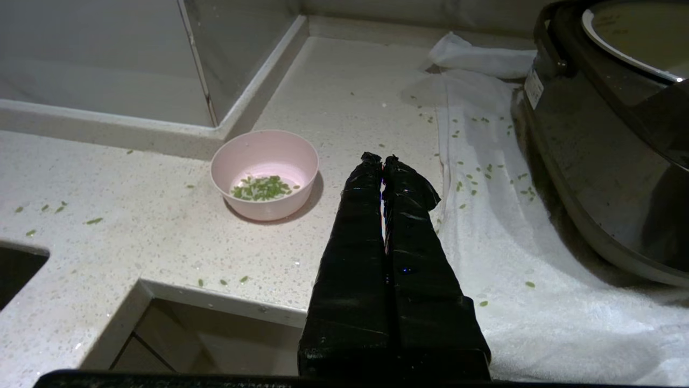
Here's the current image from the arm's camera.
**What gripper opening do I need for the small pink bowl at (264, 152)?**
11.8 cm, roughly.

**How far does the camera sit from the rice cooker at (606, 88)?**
Depth: 30.6 cm.

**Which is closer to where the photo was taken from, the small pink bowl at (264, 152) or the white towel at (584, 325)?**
The white towel.

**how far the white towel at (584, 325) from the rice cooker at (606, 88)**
About 21.4 cm, straight-line.

